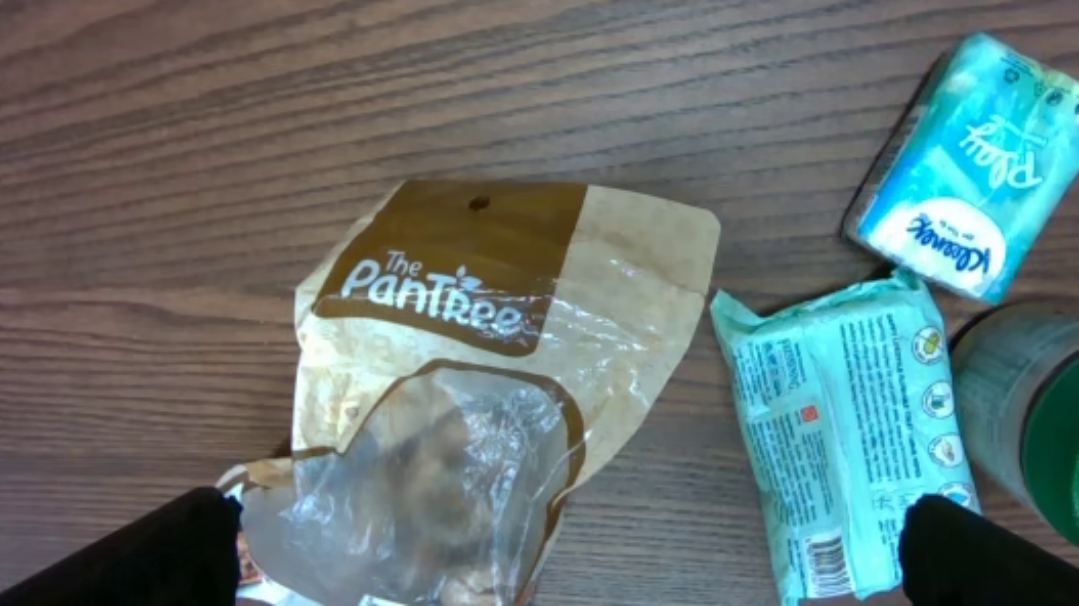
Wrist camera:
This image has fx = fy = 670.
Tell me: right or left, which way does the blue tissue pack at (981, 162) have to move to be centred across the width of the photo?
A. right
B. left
B.

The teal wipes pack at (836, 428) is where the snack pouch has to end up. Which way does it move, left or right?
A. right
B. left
A.

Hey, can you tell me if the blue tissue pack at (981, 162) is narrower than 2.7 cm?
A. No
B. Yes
A.

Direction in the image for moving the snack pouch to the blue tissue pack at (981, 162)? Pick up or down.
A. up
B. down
A.

